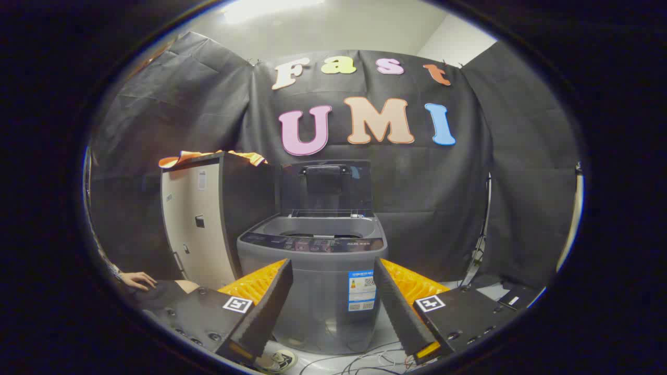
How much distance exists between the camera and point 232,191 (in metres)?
0.389

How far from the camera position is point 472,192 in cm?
72.8

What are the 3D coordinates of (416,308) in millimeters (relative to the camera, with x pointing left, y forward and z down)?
(-41, 62, 67)

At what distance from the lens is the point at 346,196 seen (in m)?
0.808

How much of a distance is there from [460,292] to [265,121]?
3.525 ft

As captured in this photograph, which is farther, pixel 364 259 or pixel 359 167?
pixel 359 167

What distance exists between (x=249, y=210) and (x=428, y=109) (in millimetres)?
992

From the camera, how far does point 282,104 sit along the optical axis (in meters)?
0.819

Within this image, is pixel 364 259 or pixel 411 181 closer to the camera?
pixel 364 259

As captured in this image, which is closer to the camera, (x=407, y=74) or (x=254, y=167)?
(x=254, y=167)

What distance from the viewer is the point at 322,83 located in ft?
2.545

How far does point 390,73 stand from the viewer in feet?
2.396

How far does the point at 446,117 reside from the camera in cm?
71.6

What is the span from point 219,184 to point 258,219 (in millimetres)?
231

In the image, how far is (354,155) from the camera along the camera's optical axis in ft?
2.559

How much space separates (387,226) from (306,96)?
90.3cm

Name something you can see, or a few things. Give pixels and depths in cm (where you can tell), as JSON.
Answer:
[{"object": "washing machine", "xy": [318, 271], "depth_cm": 34.3}, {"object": "pale ceiling", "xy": [365, 26]}, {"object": "bright light", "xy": [271, 8]}]

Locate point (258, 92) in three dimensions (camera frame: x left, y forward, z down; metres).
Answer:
(0.521, 0.839, -0.770)
